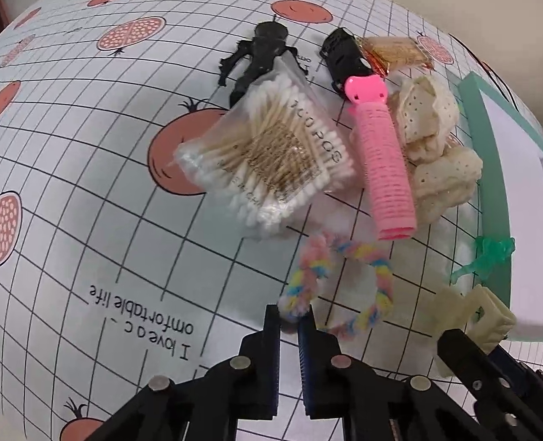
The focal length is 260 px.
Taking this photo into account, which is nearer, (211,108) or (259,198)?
(259,198)

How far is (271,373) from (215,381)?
0.060 feet

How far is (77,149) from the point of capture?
13.9cm

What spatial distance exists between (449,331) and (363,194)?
98mm

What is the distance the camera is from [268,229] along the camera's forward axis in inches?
4.83

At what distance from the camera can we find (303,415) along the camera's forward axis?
113mm

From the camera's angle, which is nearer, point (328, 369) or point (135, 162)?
point (328, 369)

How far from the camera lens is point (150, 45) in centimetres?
17.4

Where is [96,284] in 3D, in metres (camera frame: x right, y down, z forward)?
(-0.099, 0.033, 0.118)

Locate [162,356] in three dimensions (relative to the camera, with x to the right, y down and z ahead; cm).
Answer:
(-5.8, 6.9, 11.3)

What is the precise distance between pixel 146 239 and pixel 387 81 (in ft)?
0.765

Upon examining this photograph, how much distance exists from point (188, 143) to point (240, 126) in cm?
2.6

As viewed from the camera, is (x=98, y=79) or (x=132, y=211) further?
(x=98, y=79)

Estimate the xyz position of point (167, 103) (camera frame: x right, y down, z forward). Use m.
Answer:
(-0.072, -0.082, 0.157)

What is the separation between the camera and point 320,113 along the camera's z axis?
0.433 feet

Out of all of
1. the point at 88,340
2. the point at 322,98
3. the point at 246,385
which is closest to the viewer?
the point at 246,385

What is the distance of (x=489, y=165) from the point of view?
0.555ft

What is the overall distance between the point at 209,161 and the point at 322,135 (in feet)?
0.190

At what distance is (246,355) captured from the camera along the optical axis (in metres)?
0.082

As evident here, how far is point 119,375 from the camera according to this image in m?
0.105

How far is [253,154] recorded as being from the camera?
116mm

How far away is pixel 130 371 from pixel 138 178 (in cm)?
11.0

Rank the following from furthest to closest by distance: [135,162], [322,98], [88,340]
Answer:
[322,98] > [135,162] > [88,340]
